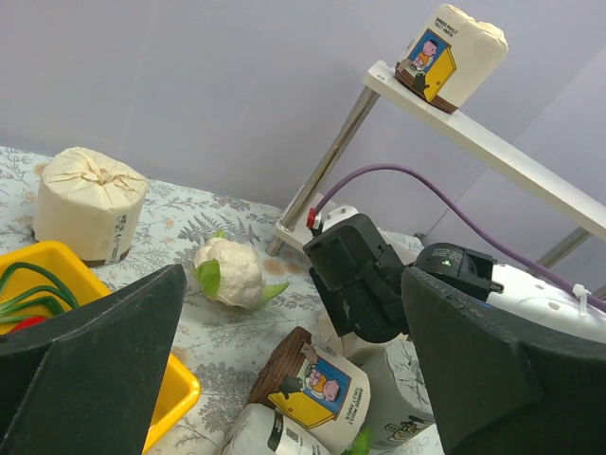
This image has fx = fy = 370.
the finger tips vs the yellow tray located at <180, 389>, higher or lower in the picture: higher
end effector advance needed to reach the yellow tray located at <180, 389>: 34 mm
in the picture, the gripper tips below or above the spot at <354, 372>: above
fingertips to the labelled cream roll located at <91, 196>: 365 mm
